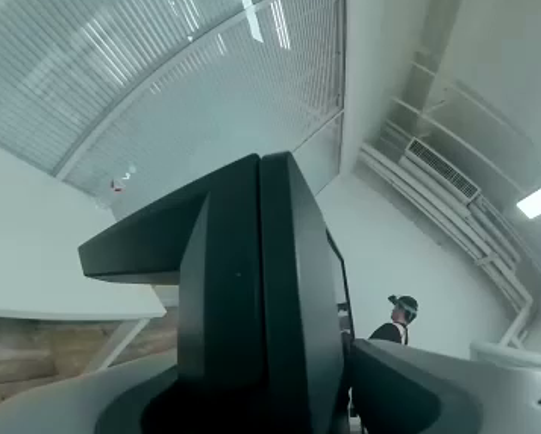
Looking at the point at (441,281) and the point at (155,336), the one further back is the point at (441,281).
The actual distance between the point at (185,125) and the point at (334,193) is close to 2.27 metres.
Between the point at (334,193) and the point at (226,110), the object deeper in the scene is the point at (334,193).
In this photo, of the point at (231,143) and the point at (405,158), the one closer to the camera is the point at (231,143).
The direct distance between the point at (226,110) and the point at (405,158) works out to 2.17 metres.
